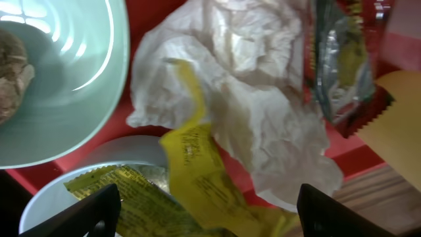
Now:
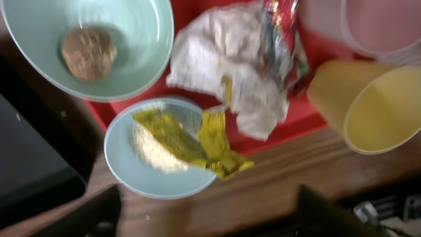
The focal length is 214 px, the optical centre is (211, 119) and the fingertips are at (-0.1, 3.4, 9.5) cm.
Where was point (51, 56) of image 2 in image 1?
out of view
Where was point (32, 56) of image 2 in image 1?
out of view
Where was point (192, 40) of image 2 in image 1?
[172, 46]
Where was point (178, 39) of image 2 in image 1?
[146, 45]
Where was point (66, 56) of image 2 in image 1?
out of view
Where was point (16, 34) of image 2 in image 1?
out of view
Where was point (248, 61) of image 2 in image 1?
[272, 82]
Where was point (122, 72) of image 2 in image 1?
[52, 103]
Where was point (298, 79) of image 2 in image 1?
[355, 108]
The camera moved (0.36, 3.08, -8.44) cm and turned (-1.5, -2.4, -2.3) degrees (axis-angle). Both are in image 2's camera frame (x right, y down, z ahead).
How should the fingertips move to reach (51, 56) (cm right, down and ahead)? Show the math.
In image 1: out of view, so can't triangulate
Depth ≈ 17.4 cm
Right of the camera = (x − centre x) × depth ÷ focal length = (51 − 211) × 17.4 ÷ 214 = -13.0 cm
Down from the camera = (y − centre y) × depth ÷ focal length = (56 − 119) × 17.4 ÷ 214 = -5.1 cm
From the fingertips = (right, down, depth) − fingertips = (-13.0, -5.1, 17.4) − (-0.1, 3.4, 9.5) = (-12.9, -8.5, 7.9) cm
Is that point where the fingertips would close? no
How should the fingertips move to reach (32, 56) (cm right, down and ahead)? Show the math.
In image 1: out of view, so can't triangulate
Depth ≈ 16.4 cm
Right of the camera ≈ -13.9 cm
Down from the camera ≈ -4.8 cm
From the fingertips = (right, down, depth) − fingertips = (-13.9, -4.8, 16.4) − (-0.1, 3.4, 9.5) = (-13.8, -8.2, 6.9) cm
Is that point where the fingertips would close? no
